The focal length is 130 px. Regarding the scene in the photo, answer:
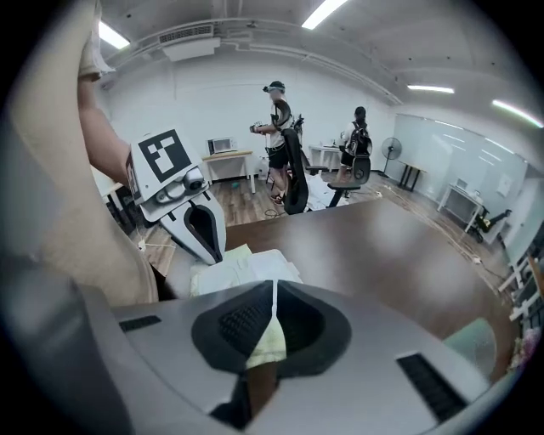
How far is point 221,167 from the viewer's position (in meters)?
2.77

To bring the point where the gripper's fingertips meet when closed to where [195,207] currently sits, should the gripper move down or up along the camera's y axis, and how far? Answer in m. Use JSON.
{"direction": "up", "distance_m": 0.069}

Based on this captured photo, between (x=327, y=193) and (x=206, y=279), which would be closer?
(x=206, y=279)

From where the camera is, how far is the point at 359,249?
26.5cm

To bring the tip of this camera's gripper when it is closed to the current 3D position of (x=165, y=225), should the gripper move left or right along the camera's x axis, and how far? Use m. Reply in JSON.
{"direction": "left", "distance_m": 0.136}

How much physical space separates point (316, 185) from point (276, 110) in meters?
0.73

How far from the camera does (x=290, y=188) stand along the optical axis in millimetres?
1050

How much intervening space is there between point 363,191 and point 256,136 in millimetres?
2739

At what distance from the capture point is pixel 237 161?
109.23 inches

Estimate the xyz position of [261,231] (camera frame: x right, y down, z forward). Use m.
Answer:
(-0.036, 0.034, 0.325)

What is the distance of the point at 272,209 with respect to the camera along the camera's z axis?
1913mm

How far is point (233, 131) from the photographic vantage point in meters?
2.43

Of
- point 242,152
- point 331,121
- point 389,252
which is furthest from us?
point 331,121

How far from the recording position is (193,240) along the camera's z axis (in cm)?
16.2

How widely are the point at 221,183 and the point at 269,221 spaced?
2.93 m

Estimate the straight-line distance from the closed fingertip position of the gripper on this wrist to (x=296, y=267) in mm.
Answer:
147

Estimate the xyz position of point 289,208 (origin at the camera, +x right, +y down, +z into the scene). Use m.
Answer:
(0.117, -0.082, 1.063)

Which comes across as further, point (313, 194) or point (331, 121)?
point (331, 121)

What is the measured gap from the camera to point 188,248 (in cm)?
15.5

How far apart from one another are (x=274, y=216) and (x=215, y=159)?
132.6 cm

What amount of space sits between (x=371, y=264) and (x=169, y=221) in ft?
1.20

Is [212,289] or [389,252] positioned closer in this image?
[212,289]

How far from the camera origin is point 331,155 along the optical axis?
3.38 meters

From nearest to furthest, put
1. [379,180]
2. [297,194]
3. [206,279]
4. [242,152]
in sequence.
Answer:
[206,279] < [297,194] < [242,152] < [379,180]

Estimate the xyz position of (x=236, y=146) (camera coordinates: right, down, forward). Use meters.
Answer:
(-0.713, -1.324, 2.122)

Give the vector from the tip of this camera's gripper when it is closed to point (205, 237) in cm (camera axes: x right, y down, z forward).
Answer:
(-11.4, -2.0, 9.6)

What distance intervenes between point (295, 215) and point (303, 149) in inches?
130.70
